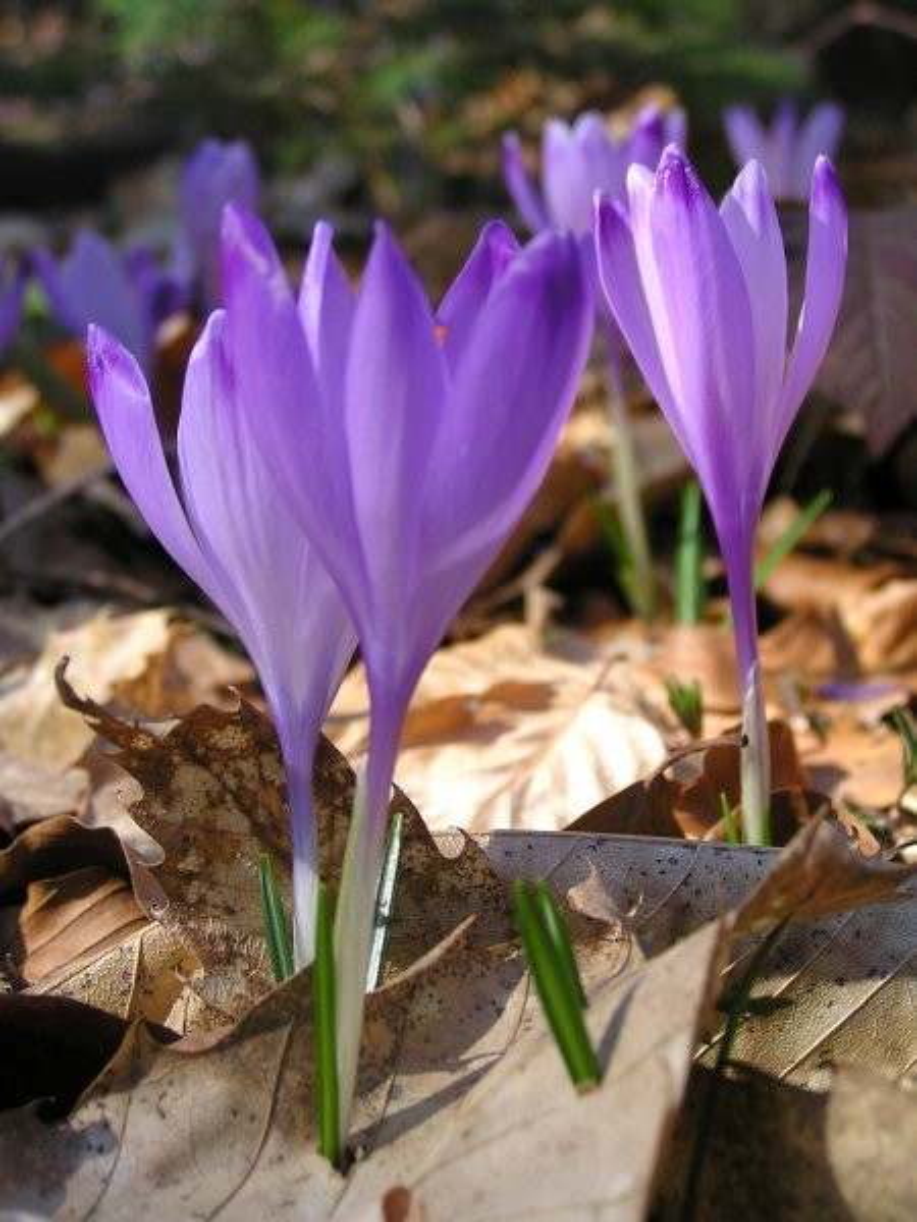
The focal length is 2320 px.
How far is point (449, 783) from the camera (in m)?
0.398
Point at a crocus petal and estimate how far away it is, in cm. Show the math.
Location: (390, 422)
Edges: (373, 634), (386, 227)
Size in the image = √((386 − 373)² + (634 − 227)²) = 407 px
Real size ≈ 4.1 cm
Depth = focal length × real size / size in the image = 2320 × 4.1 / 407 = 23.4 cm
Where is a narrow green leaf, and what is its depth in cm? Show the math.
Location: (327, 1031)
Edges: (320, 882), (333, 1165)
Size in the image = √((333 − 320)² + (1165 − 882)²) = 283 px
Real size ≈ 3.0 cm
Depth = focal length × real size / size in the image = 2320 × 3.0 / 283 = 24.6 cm
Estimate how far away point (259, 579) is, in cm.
26.0
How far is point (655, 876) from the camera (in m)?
0.290
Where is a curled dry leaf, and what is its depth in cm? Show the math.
Location: (251, 819)
Edges: (64, 697), (508, 933)
Size in the image = √((508 − 64)² + (933 − 697)²) = 503 px
Real size ≈ 6.5 cm
Depth = focal length × real size / size in the image = 2320 × 6.5 / 503 = 30.0 cm
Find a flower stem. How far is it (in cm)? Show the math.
Location: (359, 899)
Edges: (343, 1143), (388, 707)
Size in the image = √((388 − 343)² + (1143 − 707)²) = 438 px
Real size ≈ 4.7 cm
Depth = focal length × real size / size in the image = 2320 × 4.7 / 438 = 24.9 cm
